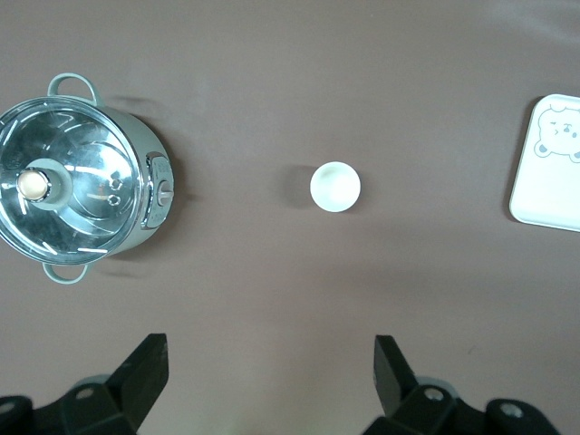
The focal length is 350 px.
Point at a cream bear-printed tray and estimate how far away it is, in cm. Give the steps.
Pixel: (548, 173)
Edge pixels: (544, 97), (544, 226)
Apparent size = 226 - 97 = 129 px
Physical size ≈ 22.0 cm
Distance = focal length × physical size / apparent size = 350 × 22.0 / 129 = 59.7 cm
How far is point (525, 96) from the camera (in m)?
0.595
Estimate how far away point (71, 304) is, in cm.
66.5
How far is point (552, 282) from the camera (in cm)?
63.6
